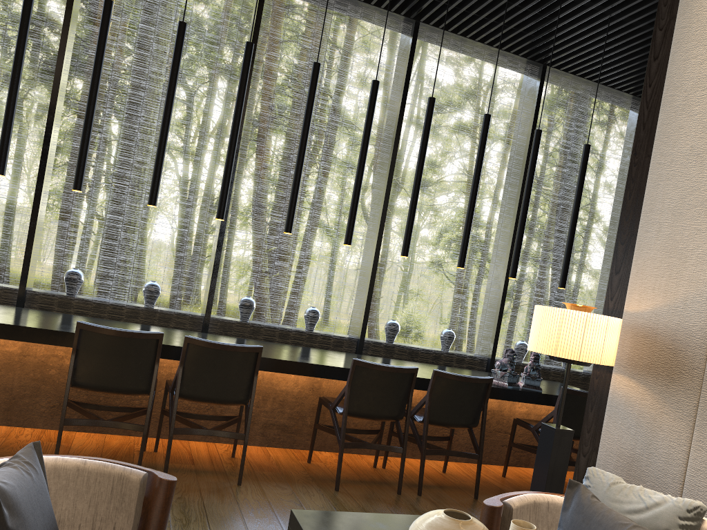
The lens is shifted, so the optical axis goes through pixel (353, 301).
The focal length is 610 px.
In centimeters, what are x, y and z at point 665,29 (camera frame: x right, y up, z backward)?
(147, 128, -288)

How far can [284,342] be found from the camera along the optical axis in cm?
579

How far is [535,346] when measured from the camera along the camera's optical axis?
106 inches

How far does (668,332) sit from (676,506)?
0.83m

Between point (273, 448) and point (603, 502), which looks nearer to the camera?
point (603, 502)

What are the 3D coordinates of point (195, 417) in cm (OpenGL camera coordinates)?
(-102, -75, -394)

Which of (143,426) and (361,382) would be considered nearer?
(143,426)

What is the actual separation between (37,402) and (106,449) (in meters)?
0.60

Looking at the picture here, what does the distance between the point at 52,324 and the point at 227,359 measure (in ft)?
4.08

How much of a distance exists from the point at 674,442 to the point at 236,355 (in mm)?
2297

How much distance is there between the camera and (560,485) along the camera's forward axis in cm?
272

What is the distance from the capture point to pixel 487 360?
6.52 meters

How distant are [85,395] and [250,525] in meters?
1.71

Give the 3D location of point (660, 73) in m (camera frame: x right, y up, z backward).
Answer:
(1.44, 1.07, -2.87)

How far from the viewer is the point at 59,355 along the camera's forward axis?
4.01 m

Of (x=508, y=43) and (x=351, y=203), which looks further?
(x=508, y=43)

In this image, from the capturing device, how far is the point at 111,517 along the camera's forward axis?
189 cm

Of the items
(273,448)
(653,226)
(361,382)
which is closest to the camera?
(653,226)

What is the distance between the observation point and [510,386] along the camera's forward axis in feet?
15.8

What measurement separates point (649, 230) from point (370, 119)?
243 cm

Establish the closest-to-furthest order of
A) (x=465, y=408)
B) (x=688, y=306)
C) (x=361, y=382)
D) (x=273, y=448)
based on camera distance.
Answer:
(x=688, y=306) < (x=361, y=382) < (x=465, y=408) < (x=273, y=448)

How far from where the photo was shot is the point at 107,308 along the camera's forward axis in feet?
17.3

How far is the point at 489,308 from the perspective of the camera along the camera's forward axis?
21.3ft
